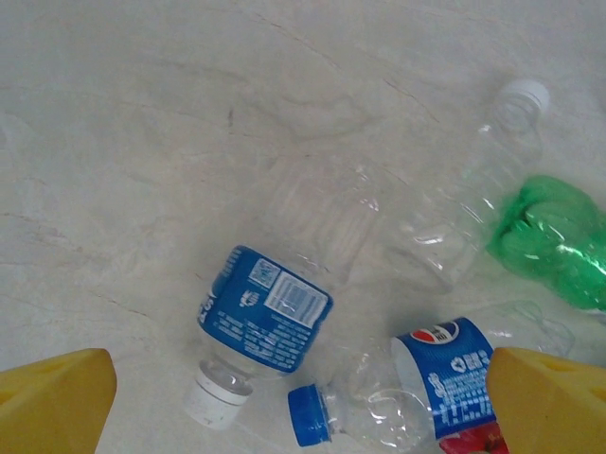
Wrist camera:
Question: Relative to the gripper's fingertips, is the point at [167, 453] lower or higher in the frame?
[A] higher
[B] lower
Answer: B

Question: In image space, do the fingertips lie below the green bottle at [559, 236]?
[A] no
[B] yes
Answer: B

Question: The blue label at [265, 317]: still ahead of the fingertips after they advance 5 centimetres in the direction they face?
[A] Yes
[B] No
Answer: A

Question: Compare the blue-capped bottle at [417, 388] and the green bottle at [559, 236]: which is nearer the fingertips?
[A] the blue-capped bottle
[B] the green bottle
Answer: A

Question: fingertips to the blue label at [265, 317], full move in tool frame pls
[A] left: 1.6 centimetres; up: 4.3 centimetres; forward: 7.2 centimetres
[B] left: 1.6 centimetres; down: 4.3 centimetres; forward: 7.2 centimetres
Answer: B

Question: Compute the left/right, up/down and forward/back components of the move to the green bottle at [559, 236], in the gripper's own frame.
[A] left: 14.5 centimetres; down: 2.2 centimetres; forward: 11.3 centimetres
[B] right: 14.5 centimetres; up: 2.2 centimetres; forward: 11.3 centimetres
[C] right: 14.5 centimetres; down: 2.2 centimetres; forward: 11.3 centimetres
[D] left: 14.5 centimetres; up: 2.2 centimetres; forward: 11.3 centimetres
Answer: C

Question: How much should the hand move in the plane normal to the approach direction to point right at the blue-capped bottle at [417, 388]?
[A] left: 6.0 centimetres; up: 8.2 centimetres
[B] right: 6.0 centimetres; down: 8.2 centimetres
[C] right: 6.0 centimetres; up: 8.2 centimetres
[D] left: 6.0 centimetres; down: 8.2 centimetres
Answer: B

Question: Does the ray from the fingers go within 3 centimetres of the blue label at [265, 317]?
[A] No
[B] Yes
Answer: A

